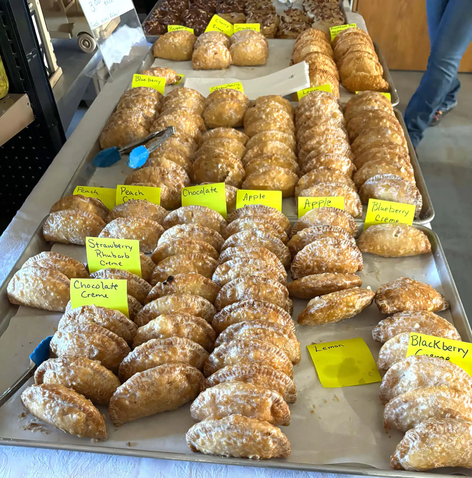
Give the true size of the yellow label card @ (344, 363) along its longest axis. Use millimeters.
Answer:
84 mm
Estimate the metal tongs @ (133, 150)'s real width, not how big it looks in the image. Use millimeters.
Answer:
39 mm
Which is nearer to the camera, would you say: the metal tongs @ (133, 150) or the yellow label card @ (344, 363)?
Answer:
The yellow label card
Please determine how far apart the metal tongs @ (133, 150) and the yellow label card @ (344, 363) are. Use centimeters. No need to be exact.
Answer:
46 cm
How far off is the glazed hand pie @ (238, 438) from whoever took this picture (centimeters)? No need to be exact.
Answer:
70 cm
